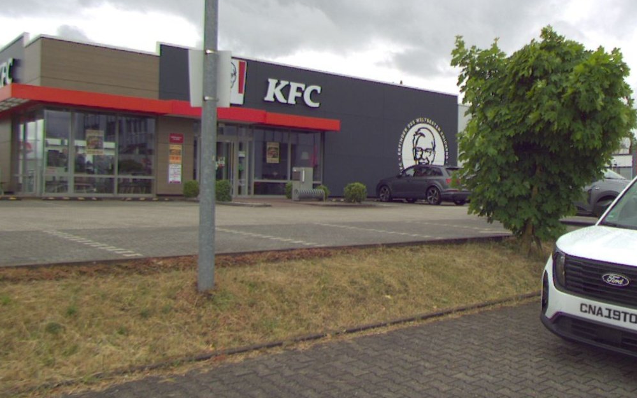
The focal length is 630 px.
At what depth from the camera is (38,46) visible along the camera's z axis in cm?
2195

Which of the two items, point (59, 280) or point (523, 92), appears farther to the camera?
point (523, 92)

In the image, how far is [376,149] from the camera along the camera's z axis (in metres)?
30.8

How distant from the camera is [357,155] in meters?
30.1

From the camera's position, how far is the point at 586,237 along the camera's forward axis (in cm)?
508

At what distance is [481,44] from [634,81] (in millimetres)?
2211

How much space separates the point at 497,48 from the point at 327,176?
66.7 feet

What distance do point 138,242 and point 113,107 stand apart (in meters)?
16.3

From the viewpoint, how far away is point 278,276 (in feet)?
21.3

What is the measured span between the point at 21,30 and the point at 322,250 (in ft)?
66.8

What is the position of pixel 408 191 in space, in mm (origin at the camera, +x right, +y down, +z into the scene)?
(3981, -315, 27538)

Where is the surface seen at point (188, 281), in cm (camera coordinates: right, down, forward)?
(-119, 73, 599)

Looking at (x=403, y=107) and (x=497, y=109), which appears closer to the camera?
(x=497, y=109)

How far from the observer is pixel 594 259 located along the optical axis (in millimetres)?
4813

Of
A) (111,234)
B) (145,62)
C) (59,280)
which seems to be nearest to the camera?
(59,280)

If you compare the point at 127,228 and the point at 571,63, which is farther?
the point at 127,228

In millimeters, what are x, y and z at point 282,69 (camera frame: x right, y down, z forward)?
(-1505, -5400, 27525)

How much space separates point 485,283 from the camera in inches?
301

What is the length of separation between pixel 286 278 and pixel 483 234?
5126mm

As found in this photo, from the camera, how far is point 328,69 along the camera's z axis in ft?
95.0

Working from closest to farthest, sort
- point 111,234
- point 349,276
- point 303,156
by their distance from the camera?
point 349,276 < point 111,234 < point 303,156

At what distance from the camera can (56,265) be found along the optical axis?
568 centimetres

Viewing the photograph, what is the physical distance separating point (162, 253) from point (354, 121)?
76.7 feet
